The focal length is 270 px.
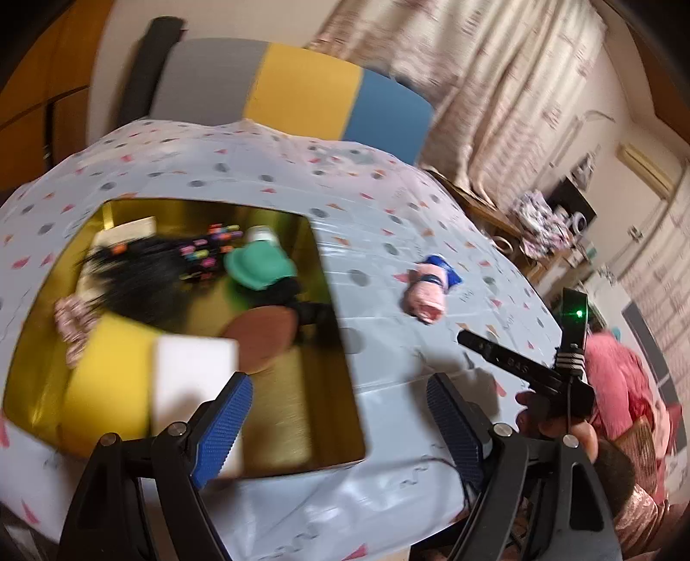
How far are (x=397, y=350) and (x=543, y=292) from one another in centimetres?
261.4

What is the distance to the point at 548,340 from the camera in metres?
0.511

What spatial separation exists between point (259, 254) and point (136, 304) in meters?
0.133

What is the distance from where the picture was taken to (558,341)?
21.38 inches

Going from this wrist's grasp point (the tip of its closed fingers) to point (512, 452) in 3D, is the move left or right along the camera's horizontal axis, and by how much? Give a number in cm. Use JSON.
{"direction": "right", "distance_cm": 5.2}

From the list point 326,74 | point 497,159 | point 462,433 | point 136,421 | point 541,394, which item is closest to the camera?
point 462,433

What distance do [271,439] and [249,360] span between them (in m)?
0.065

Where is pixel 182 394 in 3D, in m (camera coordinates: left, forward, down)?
(0.101, 0.142, 0.060)

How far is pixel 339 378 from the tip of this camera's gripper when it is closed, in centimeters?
7.0

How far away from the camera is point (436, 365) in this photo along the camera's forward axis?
303mm

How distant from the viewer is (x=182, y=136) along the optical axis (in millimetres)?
476

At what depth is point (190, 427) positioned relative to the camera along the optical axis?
72 millimetres

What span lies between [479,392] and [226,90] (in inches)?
43.05

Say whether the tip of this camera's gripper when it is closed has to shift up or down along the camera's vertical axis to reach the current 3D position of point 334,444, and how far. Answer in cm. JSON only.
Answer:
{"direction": "down", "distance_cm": 8.1}

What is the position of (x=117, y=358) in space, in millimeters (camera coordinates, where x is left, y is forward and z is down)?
(159, 137, 41)

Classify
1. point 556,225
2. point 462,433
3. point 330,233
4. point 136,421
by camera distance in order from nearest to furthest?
point 462,433 < point 136,421 < point 330,233 < point 556,225

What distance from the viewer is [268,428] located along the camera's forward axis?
0.186m

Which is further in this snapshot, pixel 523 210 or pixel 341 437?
pixel 523 210

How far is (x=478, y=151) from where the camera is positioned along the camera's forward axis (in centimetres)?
105.4

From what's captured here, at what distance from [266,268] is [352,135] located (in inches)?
35.08

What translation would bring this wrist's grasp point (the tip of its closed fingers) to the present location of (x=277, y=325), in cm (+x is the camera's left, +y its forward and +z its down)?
(4.5, 6.1, -1.7)

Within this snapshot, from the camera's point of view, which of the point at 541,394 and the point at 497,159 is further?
the point at 497,159

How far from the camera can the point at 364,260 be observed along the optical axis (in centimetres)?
39.4

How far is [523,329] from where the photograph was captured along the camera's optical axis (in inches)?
18.87

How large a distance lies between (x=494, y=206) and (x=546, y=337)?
115.1 centimetres

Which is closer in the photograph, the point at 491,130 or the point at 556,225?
the point at 491,130

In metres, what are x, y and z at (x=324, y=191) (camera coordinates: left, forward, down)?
(0.034, 0.599, -0.265)
